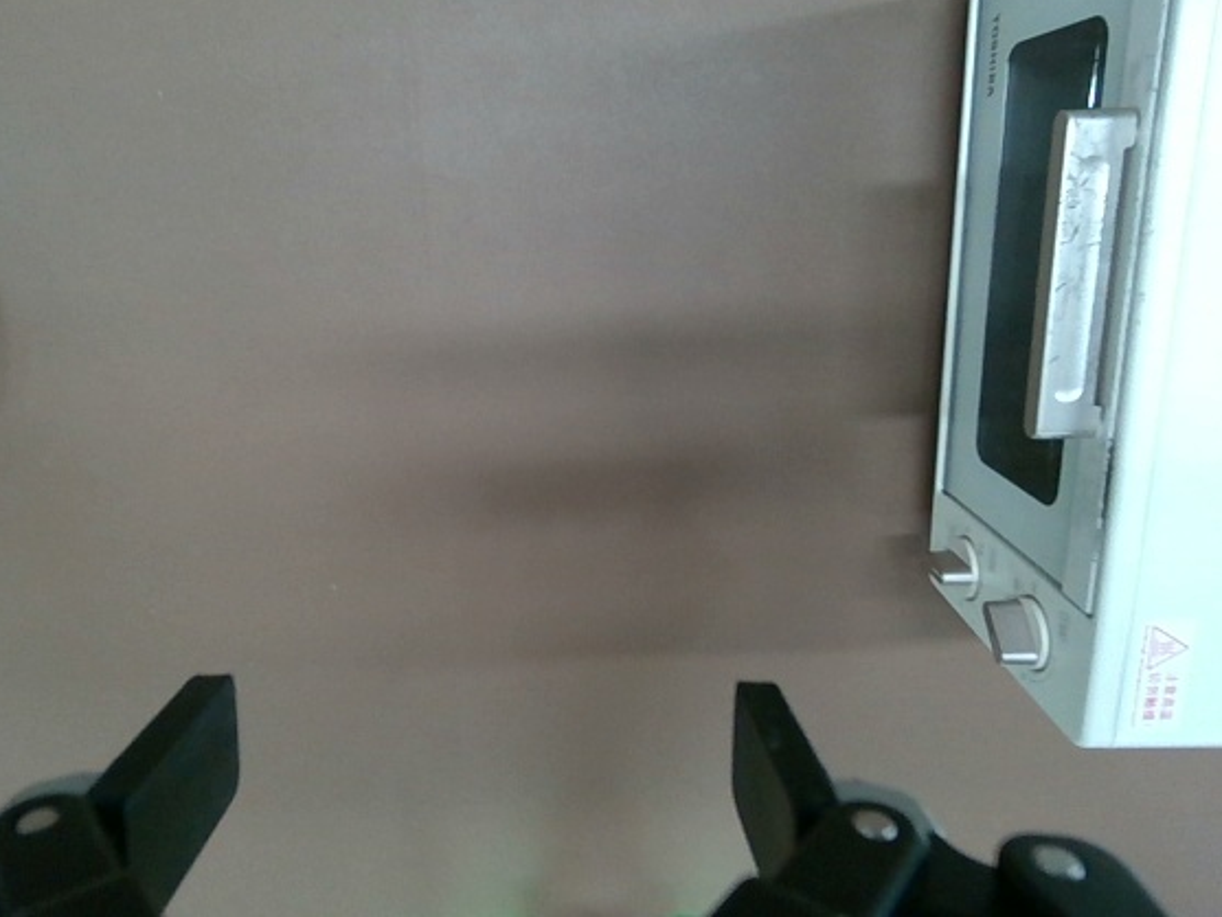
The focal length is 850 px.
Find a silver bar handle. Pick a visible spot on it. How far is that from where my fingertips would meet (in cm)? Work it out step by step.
Where the fingertips would meet: at (500, 682), depth: about 15.5 cm
Silver bar handle: at (1080, 275), depth: about 34.5 cm
Forward = object depth - fingertip depth = 34.5 - 15.5 = 19.0 cm
Right of the fingertips: about 22.6 cm
Down from the fingertips: about -10.1 cm
Total distance = sqrt(forward^2 + right^2 + down^2) = sqrt(19.0^2 + 22.6^2 + (-10.1)^2) = 31.2 cm
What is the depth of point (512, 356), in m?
0.551
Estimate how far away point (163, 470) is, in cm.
57.3
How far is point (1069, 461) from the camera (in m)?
0.386
